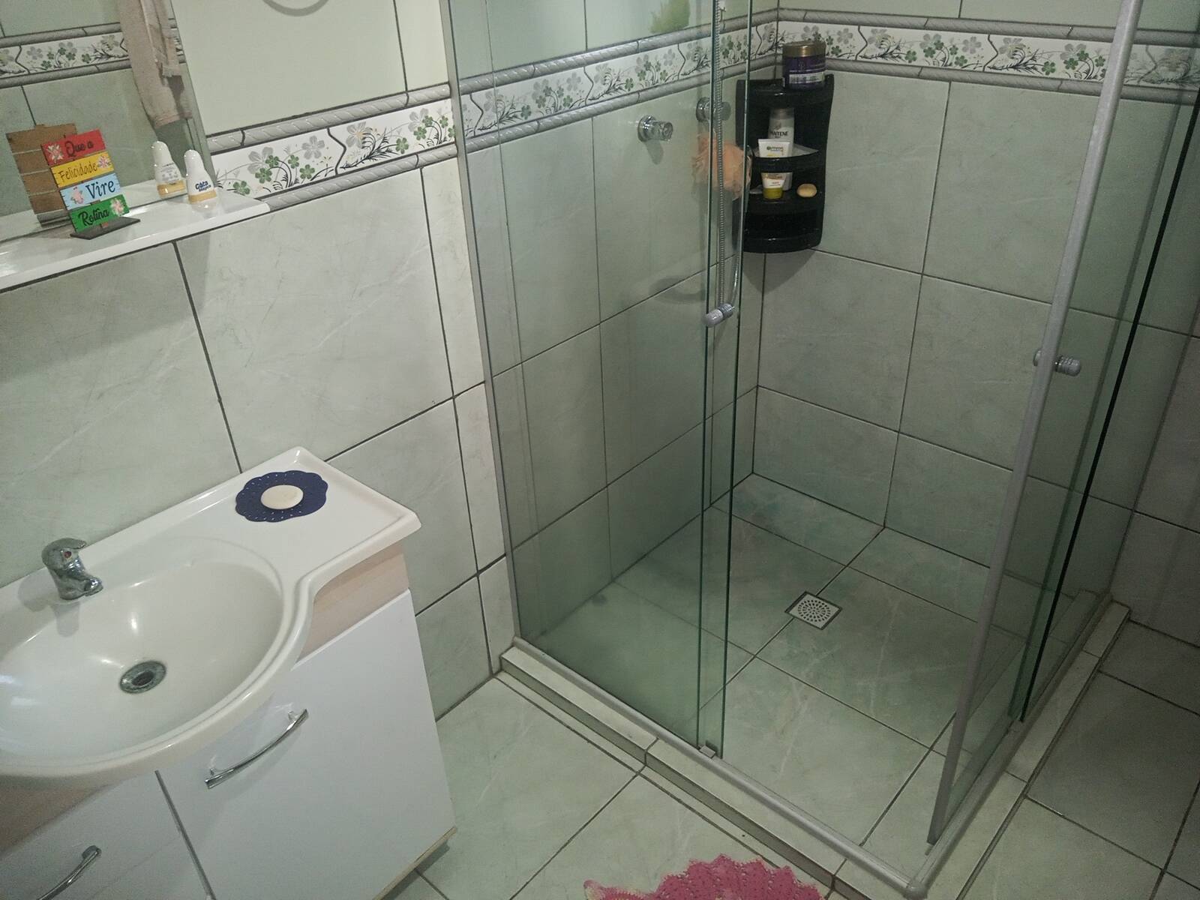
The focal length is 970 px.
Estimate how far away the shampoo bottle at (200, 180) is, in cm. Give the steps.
Endpoints: (192, 149), (202, 202)
Real size ≈ 7.4 cm
Size in the image = √((202 − 192)² + (202 − 149)²) = 54 px
Depth = focal length × real size / size in the image = 970 × 7.4 / 54 = 132.9 cm
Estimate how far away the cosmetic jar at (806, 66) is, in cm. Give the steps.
Endpoints: (804, 40), (804, 88)
Real size ≈ 11.1 cm
Size in the image = 88 − 40 = 48 px
Depth = focal length × real size / size in the image = 970 × 11.1 / 48 = 224.3 cm
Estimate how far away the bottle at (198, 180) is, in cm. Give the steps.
Endpoints: (192, 149), (197, 203)
Real size ≈ 7.5 cm
Size in the image = √((197 − 192)² + (203 − 149)²) = 54 px
Depth = focal length × real size / size in the image = 970 × 7.5 / 54 = 134.7 cm
